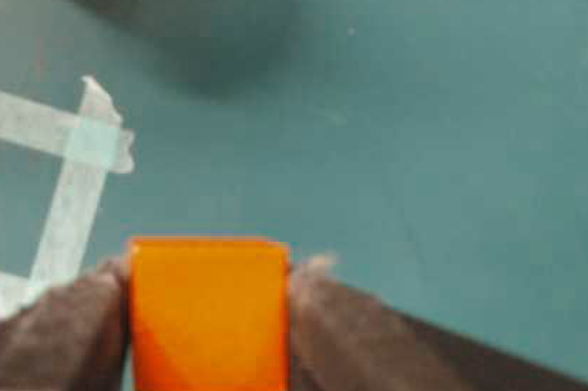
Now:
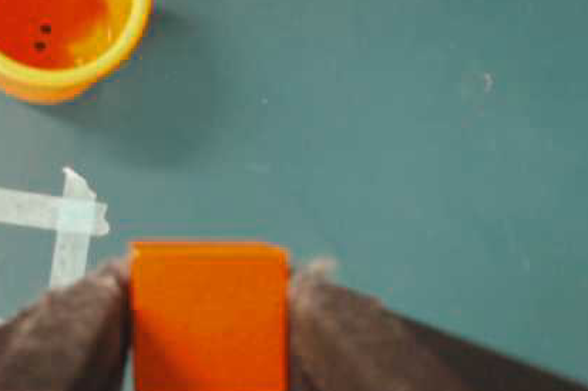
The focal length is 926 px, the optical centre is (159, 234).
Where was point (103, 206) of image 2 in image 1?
[129, 135]
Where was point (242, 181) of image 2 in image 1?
[309, 129]
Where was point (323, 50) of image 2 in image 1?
out of view
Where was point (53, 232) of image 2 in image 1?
[59, 159]
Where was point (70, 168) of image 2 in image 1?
[92, 78]
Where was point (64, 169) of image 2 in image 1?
[85, 79]
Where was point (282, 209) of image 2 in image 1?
[353, 173]
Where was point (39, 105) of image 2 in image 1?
out of view
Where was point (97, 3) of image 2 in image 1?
out of view
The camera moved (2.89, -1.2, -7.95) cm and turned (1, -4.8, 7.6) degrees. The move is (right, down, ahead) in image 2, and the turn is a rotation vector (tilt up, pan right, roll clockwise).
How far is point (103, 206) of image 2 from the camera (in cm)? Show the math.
Match in image 1: (129, 135)
Lens distortion: small
Without the rotation = (129, 135) rotated by (-1, 4.8, -7.6) degrees = (195, 151)
Shift in x = 195 - 103 = 92 px
Pixels from centre = 195 - 159 = 36 px
Depth = (focal length · move right - pixels from centre · move ahead) / shift = (926 · 2.89 - 36 · (-7.95)) / 92 = (2676.14 - (-286.2)) / 92 = 2962.34 / 92 = 32.2 cm
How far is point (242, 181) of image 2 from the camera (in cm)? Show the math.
Match in image 1: (309, 129)
Lens distortion: small
Without the rotation = (309, 129) rotated by (-1, 4.8, -7.6) degrees = (375, 119)
Shift in x = 375 - 242 = 133 px
Pixels from centre = 375 - 159 = 216 px
Depth = (focal length · move right - pixels from centre · move ahead) / shift = (926 · 2.89 - 216 · (-7.95)) / 133 = (2676.14 - (-1717.2)) / 133 = 4393.34 / 133 = 33.0 cm
